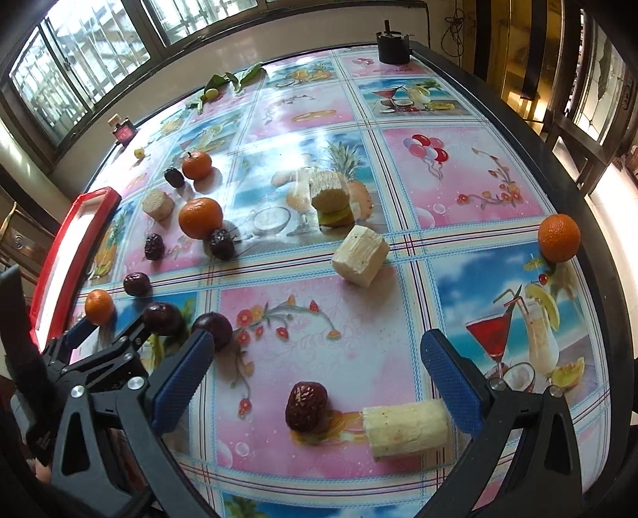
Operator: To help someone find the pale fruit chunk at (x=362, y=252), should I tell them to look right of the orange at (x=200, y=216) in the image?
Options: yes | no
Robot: yes
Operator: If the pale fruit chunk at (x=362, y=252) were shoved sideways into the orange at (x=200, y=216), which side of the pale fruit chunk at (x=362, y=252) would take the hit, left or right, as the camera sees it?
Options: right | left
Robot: left
